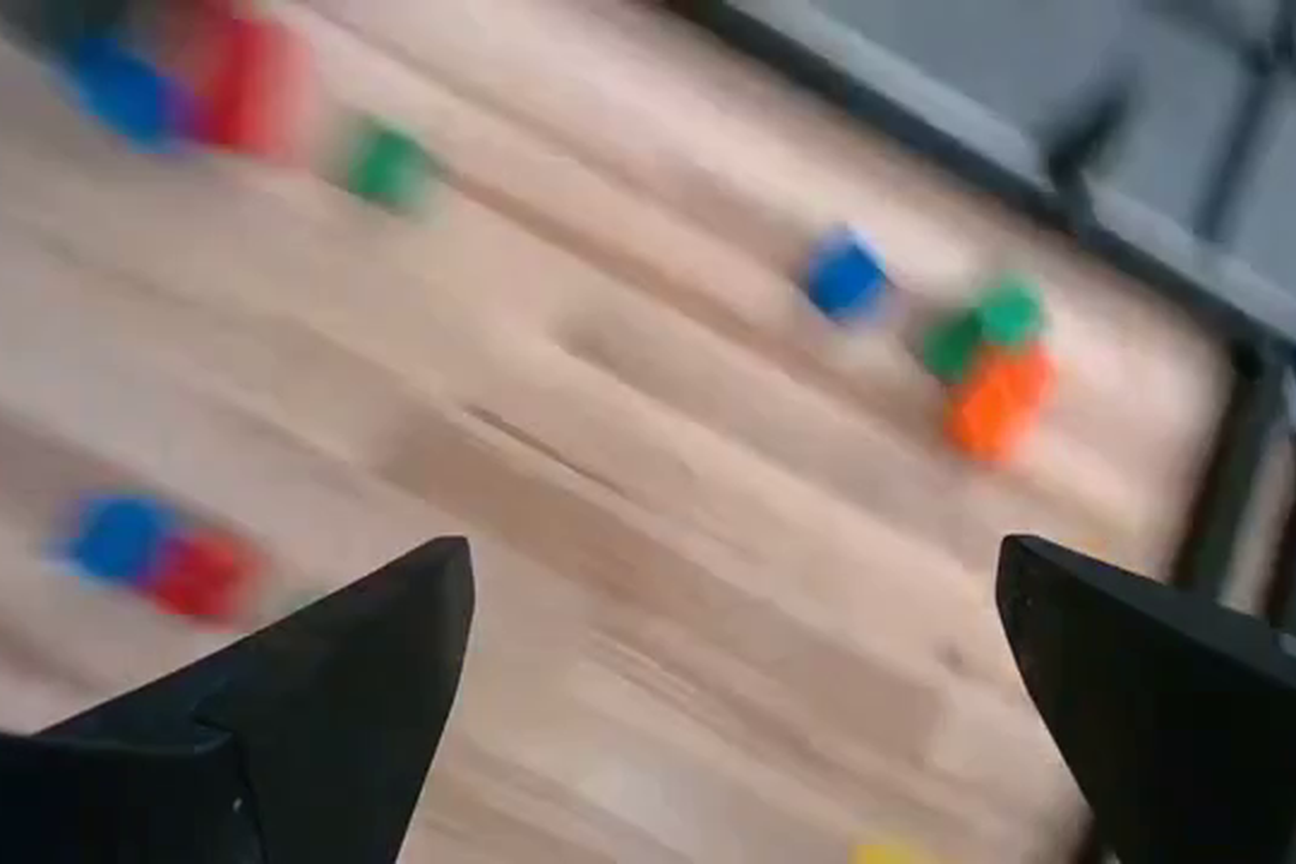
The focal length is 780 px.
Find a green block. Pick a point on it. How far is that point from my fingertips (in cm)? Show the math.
Where the fingertips would meet: at (745, 566), depth ≈ 10.9 cm
Green block: at (1009, 310), depth ≈ 35.1 cm
Ahead = object depth - fingertip depth = 35.1 - 10.9 = 24.2 cm
Right of the fingertips ≈ 14.3 cm
Down from the fingertips ≈ -7.4 cm
Distance = √(ahead² + right² + down²) = √(24.2² + 14.3² + (-7.4)²) = 29.1 cm
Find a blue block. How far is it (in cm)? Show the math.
Pixel: (130, 524)
Edge pixels: (79, 516), (159, 555)
Size in the image = √((159 - 79)² + (555 - 516)²) = 89 px
Actual size ≈ 3.4 cm
Distance from the camera = focal length · actual size / size in the image = 780 · 3.4 / 89 = 29.8 cm
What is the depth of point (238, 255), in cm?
35.2
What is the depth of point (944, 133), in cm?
41.6
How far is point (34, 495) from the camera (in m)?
0.321
